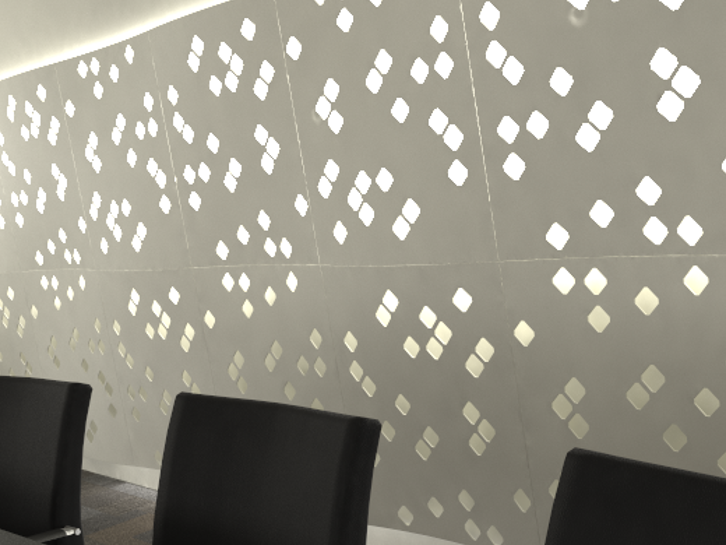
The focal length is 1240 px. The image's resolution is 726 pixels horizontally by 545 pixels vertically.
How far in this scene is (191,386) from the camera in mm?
3565

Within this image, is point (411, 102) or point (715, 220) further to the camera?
point (411, 102)

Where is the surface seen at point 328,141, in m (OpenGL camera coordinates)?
(-0.08, 0.30, -2.83)

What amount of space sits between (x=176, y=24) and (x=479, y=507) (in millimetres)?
1446

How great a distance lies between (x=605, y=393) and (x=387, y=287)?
1.95 ft

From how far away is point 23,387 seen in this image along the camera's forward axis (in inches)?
81.2

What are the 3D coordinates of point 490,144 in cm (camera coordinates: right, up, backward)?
(25, 25, -244)

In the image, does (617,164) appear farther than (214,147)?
No

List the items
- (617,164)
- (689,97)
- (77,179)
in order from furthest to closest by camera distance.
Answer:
(77,179), (617,164), (689,97)

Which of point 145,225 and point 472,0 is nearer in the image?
point 472,0

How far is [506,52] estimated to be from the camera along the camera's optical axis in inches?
92.8

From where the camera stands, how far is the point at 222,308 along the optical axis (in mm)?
3352

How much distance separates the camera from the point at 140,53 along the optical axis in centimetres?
341

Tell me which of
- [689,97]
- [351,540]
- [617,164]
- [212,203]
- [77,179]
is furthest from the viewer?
[77,179]

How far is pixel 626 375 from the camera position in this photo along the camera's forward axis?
230 centimetres

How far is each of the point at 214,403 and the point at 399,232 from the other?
1237mm

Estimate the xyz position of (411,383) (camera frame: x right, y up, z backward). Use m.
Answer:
(0.11, -0.25, -2.77)

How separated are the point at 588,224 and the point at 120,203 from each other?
1748 millimetres

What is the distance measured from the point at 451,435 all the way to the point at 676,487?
5.54ft

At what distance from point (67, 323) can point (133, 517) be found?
0.76 meters

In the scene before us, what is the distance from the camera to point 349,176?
2.79 metres

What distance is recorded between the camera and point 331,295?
9.64 ft

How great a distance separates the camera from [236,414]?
1.60 metres
